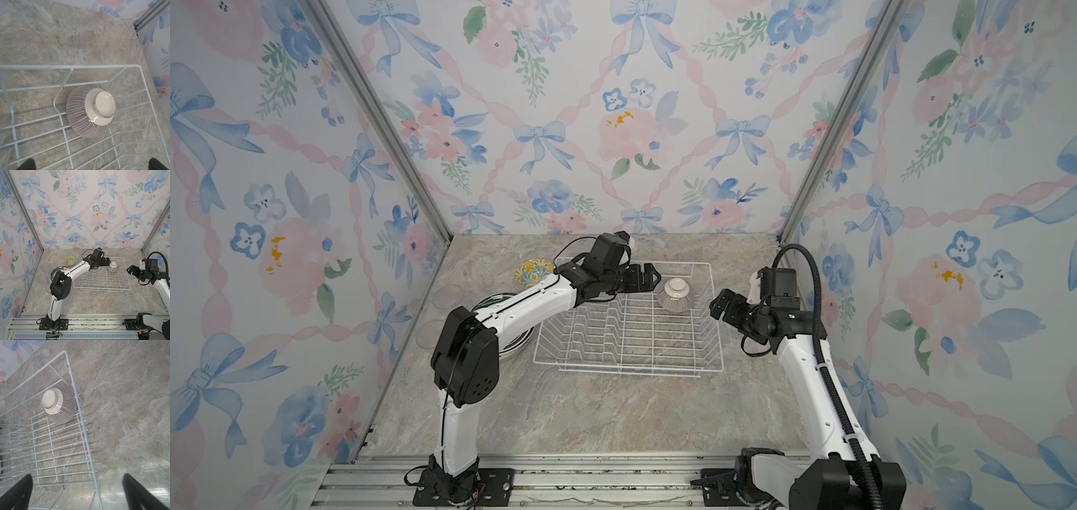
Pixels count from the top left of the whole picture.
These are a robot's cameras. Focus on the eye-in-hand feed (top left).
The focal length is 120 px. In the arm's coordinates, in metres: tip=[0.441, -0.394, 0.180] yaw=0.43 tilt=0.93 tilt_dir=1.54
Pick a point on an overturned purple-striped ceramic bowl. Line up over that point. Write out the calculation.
Overturned purple-striped ceramic bowl: pixel (86, 117)
Going straight down, the gripper lands at: (47, 151)
Gap right in the picture ≈ 0.045 m
Gap up in the picture ≈ 0.054 m
Picture right, in the arm's axes = (cos(yaw), sin(yaw)) = (cos(0.43), sin(0.43)) = (0.909, 0.417)
Picture up, in the arm's axes = (-sin(yaw), cos(yaw)) = (-0.417, 0.909)
Move = gap right × picture right + gap up × picture up = 0.045 × (0.909, 0.417) + 0.054 × (-0.417, 0.909) = (0.018, 0.068) m
Target = tip + move = (0.441, -0.394) + (0.018, 0.068) = (0.459, -0.326) m
Distance to move = √(0.018² + 0.068²) = 0.070 m
Lined up already (within 0.02 m)? 0.070 ≥ 0.02, so no
